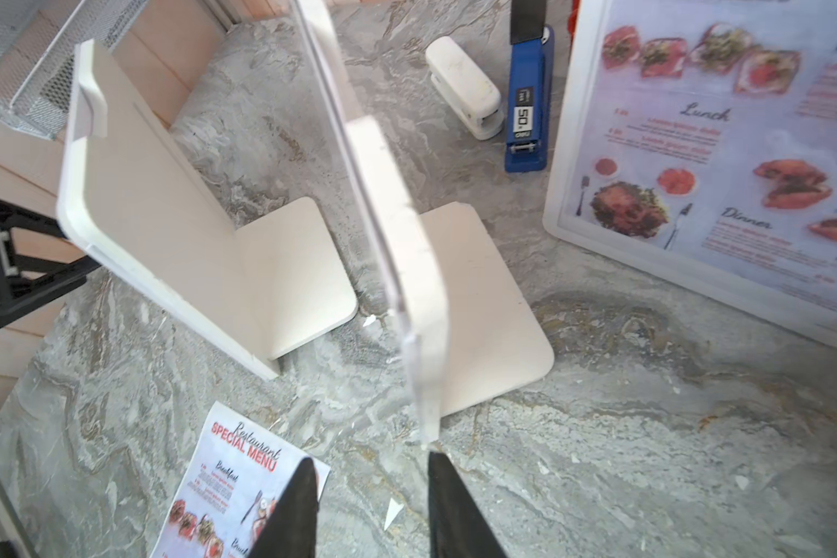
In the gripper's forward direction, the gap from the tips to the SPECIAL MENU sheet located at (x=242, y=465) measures 152 mm.
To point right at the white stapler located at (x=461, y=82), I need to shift 73 mm to the right and 80 mm up.
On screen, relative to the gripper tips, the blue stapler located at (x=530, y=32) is higher.
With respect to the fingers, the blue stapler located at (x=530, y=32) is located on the right.
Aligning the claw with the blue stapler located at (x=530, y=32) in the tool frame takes 122 mm to the right and 115 mm up.
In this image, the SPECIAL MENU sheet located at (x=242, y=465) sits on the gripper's left.
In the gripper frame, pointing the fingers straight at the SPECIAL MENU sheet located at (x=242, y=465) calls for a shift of 119 mm to the left and 199 mm down.
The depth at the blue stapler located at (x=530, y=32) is 297 mm.
